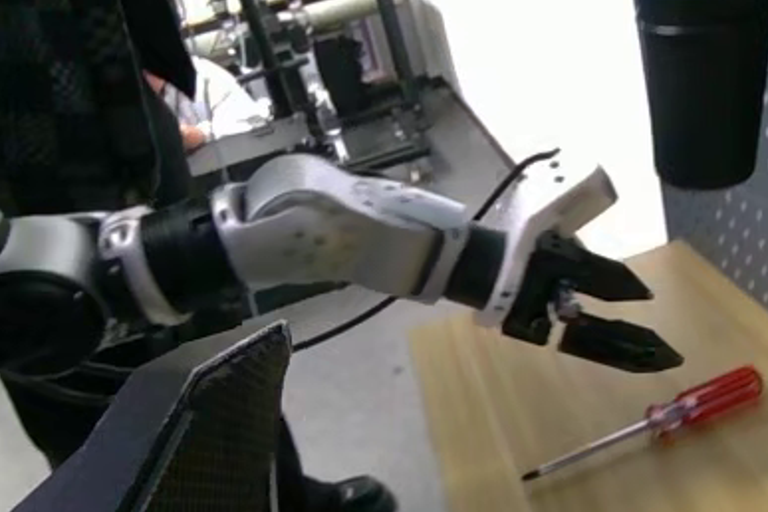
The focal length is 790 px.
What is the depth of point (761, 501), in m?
0.461
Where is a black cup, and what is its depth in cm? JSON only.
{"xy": [705, 34], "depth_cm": 41.2}
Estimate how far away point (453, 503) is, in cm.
53.4
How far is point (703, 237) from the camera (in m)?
0.714
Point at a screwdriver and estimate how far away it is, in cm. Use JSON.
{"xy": [737, 387], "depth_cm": 53.9}
